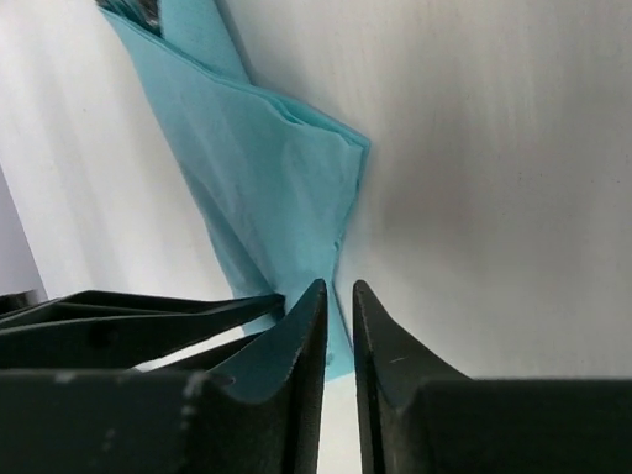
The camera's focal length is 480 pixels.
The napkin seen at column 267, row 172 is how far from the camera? It's roughly 0.181 m from the lens.
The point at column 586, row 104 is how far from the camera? It's roughly 0.101 m from the lens.
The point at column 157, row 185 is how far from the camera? It's roughly 0.276 m from the lens.
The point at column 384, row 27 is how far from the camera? It's roughly 0.133 m from the lens.
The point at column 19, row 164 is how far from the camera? It's roughly 0.500 m from the lens.
